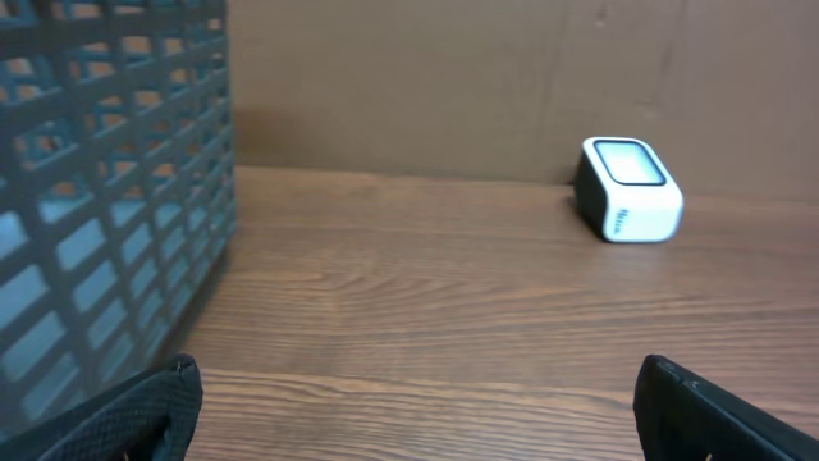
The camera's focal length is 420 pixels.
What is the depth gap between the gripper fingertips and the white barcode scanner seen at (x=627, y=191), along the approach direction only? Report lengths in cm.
36.2cm
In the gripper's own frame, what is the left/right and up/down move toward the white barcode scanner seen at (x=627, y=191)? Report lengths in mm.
241mm right; 90mm down
